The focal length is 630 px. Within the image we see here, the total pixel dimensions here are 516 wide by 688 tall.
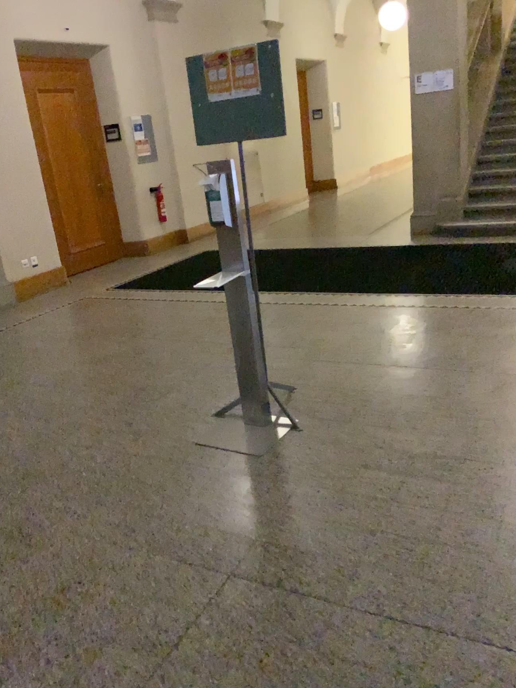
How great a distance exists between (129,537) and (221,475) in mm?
534

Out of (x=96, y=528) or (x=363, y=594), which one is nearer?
(x=363, y=594)

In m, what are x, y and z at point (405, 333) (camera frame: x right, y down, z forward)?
(1.02, -0.08, 4.36)

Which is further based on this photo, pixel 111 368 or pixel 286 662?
pixel 111 368

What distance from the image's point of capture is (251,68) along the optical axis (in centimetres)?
282

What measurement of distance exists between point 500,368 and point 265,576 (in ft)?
6.77

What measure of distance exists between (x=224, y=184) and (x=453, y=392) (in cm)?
164

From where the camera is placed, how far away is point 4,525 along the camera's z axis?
8.67ft

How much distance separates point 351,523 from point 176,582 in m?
0.69

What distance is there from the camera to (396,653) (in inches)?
70.8

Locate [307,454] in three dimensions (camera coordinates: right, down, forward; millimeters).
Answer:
(229, 514, 2928)

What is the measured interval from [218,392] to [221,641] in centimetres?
193

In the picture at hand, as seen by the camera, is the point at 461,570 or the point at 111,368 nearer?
the point at 461,570

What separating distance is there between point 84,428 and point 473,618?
2278 millimetres

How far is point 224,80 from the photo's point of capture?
9.59ft

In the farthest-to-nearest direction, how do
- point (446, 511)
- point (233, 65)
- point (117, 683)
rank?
1. point (233, 65)
2. point (446, 511)
3. point (117, 683)

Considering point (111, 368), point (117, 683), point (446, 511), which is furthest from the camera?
point (111, 368)

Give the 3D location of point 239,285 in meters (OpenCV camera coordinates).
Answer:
(-0.09, -0.29, 3.05)

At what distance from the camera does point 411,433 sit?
3.01 m

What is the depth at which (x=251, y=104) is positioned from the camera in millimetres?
2873

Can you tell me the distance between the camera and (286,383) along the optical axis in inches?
147

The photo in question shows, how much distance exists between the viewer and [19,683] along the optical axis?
184 centimetres

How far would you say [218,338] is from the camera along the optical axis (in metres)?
4.69
